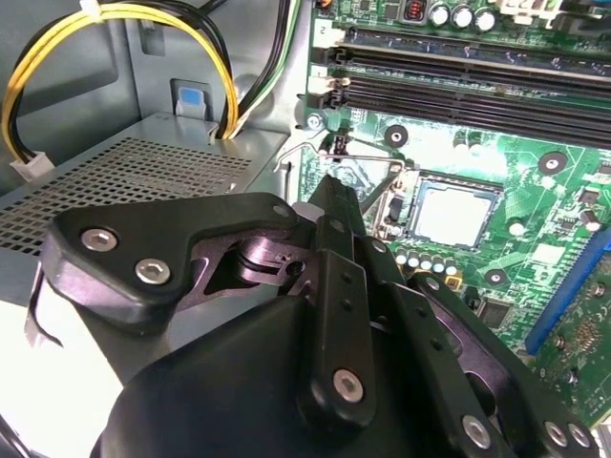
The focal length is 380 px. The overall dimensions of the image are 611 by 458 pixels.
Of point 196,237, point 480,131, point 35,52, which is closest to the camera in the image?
point 196,237

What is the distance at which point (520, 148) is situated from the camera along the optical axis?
7.12 inches

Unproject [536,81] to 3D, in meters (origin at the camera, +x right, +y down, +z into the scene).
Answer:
(0.099, -0.062, 0.160)

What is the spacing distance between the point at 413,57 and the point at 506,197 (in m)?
0.088

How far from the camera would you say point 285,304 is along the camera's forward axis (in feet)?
0.279

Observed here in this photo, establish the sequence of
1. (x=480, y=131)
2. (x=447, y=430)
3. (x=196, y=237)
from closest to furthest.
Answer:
1. (x=447, y=430)
2. (x=196, y=237)
3. (x=480, y=131)

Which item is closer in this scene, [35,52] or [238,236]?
[238,236]

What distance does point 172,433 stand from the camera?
0.050 metres

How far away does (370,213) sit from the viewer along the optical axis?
0.729 feet

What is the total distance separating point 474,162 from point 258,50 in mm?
126

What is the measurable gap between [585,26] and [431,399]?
141 mm

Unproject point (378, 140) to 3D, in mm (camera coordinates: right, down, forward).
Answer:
(39, -45, 198)

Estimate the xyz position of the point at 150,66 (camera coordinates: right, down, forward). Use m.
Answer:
(-0.089, -0.093, 0.217)

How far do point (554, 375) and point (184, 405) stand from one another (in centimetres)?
22.5

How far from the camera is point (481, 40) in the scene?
160mm

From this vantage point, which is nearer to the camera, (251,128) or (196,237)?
(196,237)

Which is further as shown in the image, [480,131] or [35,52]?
[480,131]

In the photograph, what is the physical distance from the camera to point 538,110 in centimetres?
16.7

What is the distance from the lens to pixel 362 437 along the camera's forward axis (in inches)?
2.48

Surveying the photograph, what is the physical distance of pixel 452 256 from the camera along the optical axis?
224 mm

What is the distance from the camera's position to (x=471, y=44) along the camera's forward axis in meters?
0.153

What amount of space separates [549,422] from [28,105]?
21.5 centimetres
